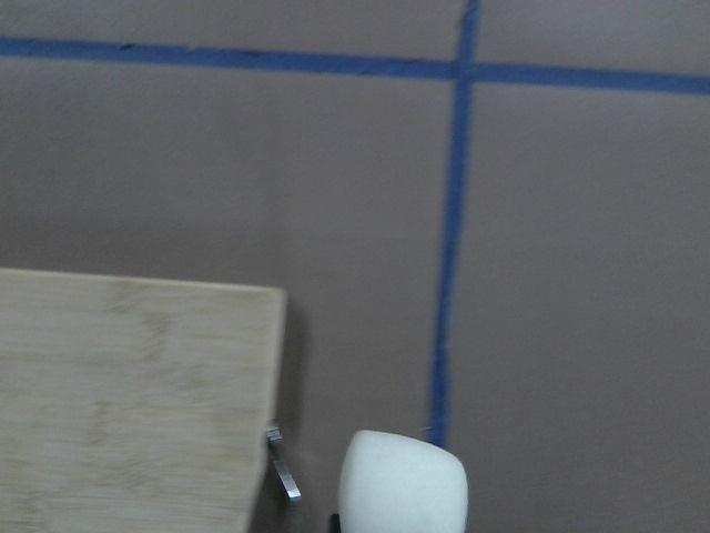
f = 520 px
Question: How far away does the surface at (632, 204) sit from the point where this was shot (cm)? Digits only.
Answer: 25.0

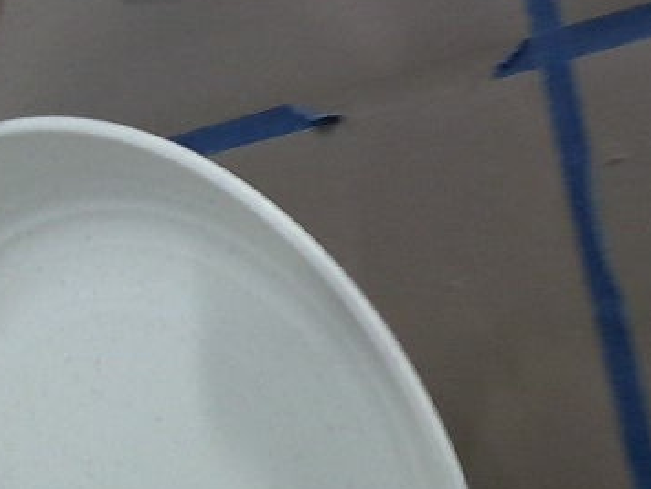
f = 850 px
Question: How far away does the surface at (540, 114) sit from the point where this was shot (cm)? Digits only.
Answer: 25.1

